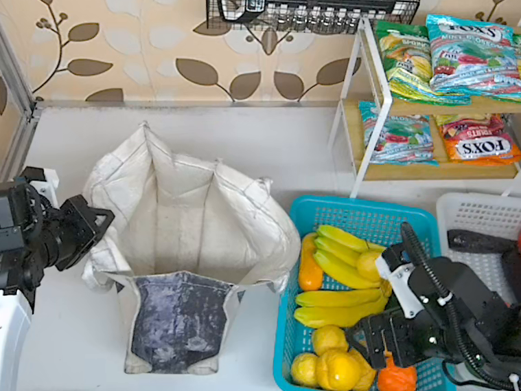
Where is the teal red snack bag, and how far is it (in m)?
(469, 58), 0.758 m
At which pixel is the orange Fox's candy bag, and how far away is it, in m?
(480, 141), 0.916 m
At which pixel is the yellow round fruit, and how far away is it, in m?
(303, 370), 0.795 m
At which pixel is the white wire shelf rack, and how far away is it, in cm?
(368, 61), 79.7 cm
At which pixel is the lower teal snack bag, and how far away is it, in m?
(404, 140), 0.906 m
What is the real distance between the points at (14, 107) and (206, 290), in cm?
79.4
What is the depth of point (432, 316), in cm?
56.1
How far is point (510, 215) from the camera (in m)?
0.94
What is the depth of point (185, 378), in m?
0.84
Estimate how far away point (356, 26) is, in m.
0.89
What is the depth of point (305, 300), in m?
0.87
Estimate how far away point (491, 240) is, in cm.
95.7
